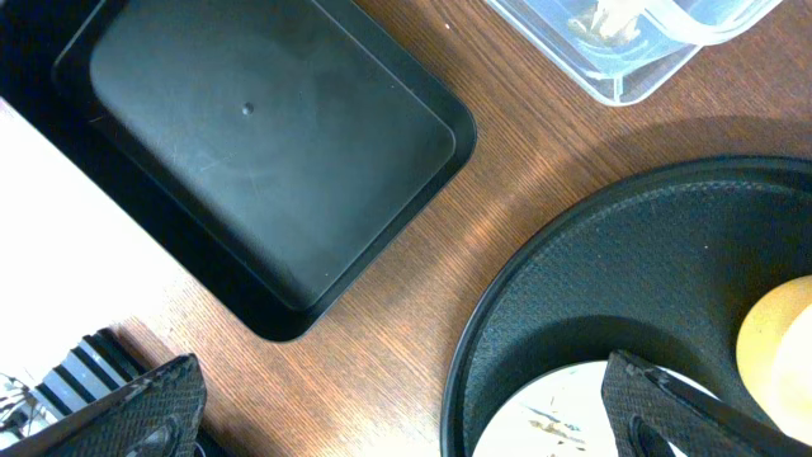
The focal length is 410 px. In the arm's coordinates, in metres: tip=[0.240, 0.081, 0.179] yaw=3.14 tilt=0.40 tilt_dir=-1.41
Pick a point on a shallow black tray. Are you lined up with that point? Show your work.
Shallow black tray: pixel (641, 277)
Going straight down, the gripper lands at: (423, 260)
Error right in the image ≈ 0.146 m
Error up in the image ≈ -0.009 m
Image right, in the arm's axes = (cos(yaw), sin(yaw)) = (cos(3.14), sin(3.14)) = (-1.000, 0.002)
Image up, in the arm's axes = (-sin(yaw), cos(yaw)) = (-0.002, -1.000)
Move = error right * image right + error up * image up = 0.146 * (-1.000, 0.002) + (-0.009) * (-0.002, -1.000) = (-0.146, 0.009) m
New position = tip + move = (0.240, 0.081) + (-0.146, 0.009) = (0.094, 0.090) m
Distance to move = sqrt((-0.146)^2 + 0.009^2) = 0.146 m
Lined up (within 0.02 m)? 0.146 >= 0.02, so no
